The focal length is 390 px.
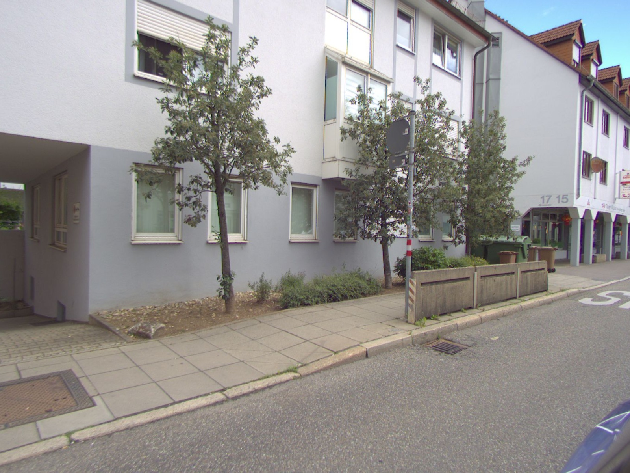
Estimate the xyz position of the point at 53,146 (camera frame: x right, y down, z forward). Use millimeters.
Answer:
(-4542, -1514, 6554)

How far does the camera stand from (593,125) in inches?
841

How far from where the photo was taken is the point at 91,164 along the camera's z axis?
6299mm

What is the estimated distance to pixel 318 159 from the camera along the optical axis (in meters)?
9.79

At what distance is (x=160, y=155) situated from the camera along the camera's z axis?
5.64 metres

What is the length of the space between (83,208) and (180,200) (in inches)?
72.7

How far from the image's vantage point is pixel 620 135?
82.5 feet

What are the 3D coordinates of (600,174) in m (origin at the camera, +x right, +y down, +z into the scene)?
(15.67, -3.32, 22.35)

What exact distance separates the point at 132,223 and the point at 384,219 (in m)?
5.88

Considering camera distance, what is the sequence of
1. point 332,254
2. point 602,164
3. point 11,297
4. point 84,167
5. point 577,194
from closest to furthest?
point 84,167 < point 332,254 < point 11,297 < point 577,194 < point 602,164

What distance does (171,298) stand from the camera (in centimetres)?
729

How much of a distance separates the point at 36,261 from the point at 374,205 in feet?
32.4

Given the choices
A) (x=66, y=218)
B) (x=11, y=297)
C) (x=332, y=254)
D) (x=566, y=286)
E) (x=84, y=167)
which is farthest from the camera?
(x=11, y=297)

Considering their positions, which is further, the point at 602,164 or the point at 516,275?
the point at 602,164

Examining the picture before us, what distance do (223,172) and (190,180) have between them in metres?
0.57

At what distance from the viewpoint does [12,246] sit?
43.4 feet

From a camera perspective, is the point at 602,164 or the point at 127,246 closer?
the point at 127,246

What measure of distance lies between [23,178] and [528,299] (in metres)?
14.6

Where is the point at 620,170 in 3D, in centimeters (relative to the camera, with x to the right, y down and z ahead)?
(1890, -394, 2522)

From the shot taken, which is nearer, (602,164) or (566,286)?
(566,286)

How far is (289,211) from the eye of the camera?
9.21 metres

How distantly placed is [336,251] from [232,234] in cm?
316

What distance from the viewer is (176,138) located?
5913 millimetres
